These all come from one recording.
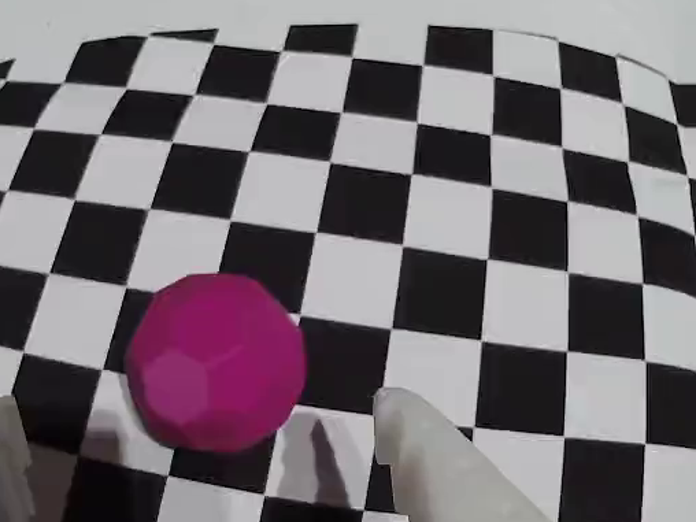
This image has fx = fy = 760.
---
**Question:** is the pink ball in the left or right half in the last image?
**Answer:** left

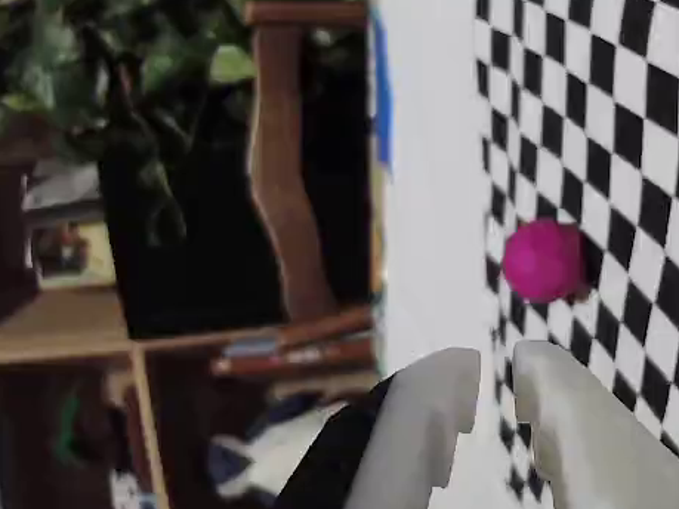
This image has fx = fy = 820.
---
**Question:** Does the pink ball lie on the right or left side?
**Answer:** right

